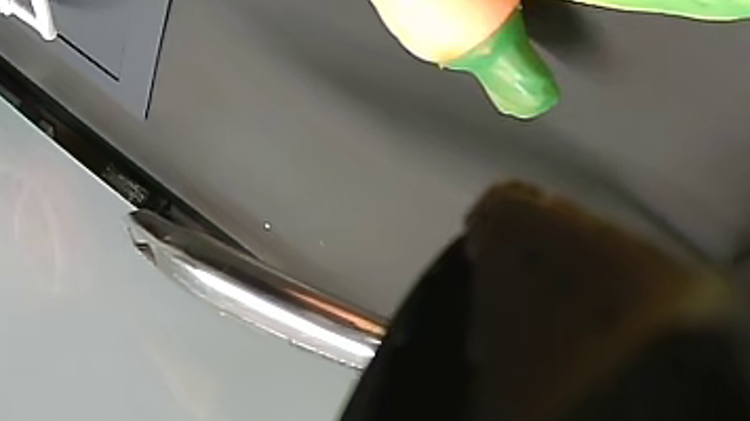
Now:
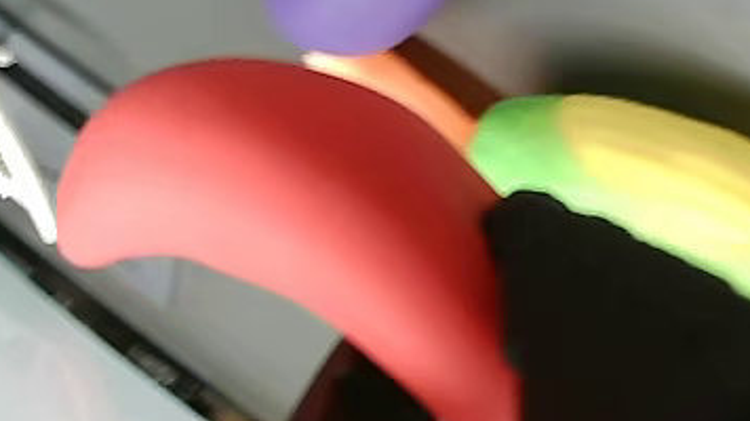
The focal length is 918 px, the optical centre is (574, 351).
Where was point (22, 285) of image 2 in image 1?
[10, 116]
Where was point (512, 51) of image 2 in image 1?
out of view
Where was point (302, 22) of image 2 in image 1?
out of view
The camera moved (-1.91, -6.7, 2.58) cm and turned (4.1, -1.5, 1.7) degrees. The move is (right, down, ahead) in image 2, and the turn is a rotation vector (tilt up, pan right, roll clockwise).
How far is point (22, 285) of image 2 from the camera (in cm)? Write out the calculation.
Match in image 1: (10, 116)
Lens distortion: too large to triangulate
Estimated depth ≈ 47.6 cm
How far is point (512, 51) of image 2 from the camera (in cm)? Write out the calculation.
Match in image 1: out of view, so can't triangulate
Estimated depth ≈ 23.0 cm
